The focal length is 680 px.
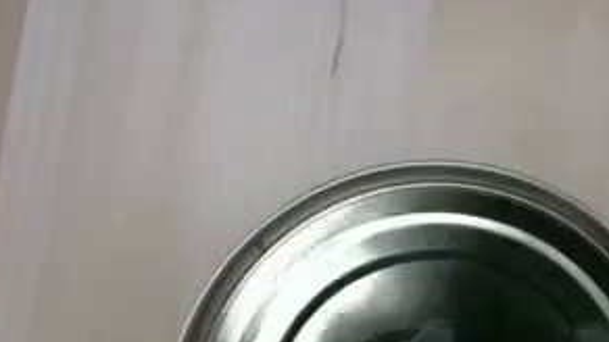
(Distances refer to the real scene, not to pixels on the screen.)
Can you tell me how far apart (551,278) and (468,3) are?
0.199 ft

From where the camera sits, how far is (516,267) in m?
0.133

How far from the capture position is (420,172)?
0.140 meters

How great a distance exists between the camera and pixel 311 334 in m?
0.141

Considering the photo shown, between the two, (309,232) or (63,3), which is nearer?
(309,232)

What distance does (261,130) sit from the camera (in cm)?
15.1

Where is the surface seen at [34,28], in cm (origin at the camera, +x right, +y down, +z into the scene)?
(-5.7, -3.0, 16.6)

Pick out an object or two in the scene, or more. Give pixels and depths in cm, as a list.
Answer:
- tin [507, 326]: 13.0 cm

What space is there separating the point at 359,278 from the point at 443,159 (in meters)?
0.030

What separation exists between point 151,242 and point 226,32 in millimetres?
48

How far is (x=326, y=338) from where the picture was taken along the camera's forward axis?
0.458ft

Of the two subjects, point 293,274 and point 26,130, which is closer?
point 293,274

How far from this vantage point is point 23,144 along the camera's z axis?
163mm

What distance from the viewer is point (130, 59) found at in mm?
160

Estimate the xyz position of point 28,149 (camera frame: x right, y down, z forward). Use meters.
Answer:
(-0.058, -0.004, 0.163)

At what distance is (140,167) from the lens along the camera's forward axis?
0.513 ft

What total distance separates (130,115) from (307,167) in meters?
0.040
